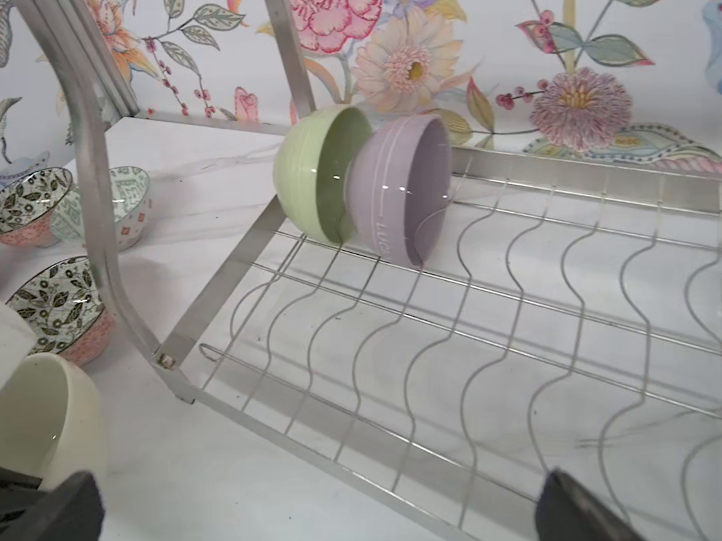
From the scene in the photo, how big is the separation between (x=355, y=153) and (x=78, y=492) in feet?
1.01

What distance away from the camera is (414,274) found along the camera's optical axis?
41.8 centimetres

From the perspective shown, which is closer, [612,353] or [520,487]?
[520,487]

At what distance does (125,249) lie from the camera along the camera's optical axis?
50.7cm

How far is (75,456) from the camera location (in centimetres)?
24.1

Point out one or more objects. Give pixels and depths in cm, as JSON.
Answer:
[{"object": "cream bowl", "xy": [45, 416], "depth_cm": 30.2}]

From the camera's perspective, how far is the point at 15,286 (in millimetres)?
497

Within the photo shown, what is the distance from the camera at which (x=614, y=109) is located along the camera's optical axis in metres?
0.48

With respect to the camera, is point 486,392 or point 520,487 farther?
point 486,392

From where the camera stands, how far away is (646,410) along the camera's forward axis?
1.056 ft

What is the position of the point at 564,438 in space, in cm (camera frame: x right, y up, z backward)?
(13.1, -10.2, -31.7)

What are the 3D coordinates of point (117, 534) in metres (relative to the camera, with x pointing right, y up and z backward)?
(-0.175, -0.176, -0.314)

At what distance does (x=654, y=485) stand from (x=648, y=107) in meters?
0.34

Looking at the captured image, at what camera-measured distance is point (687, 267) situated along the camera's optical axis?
0.38 metres

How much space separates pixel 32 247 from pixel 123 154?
0.622ft

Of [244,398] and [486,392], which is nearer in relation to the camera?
[486,392]

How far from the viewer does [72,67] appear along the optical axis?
8.62 inches

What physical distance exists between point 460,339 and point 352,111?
0.20 meters
